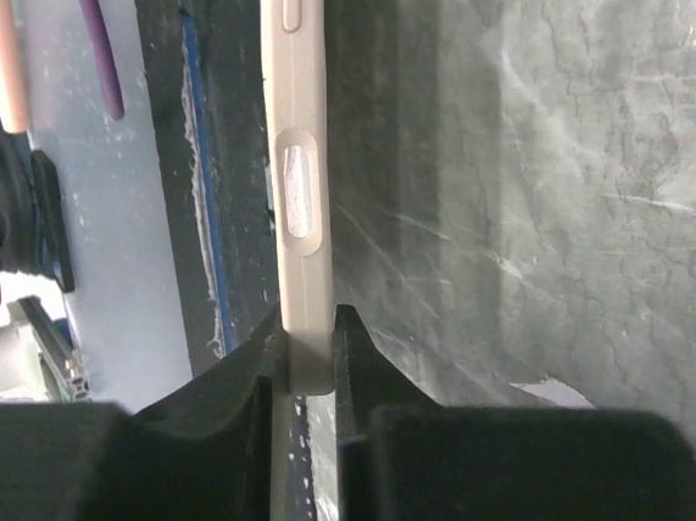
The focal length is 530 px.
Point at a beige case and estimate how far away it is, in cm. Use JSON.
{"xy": [298, 195], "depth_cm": 11.2}
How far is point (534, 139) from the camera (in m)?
0.119
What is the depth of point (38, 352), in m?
0.885
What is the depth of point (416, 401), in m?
0.081
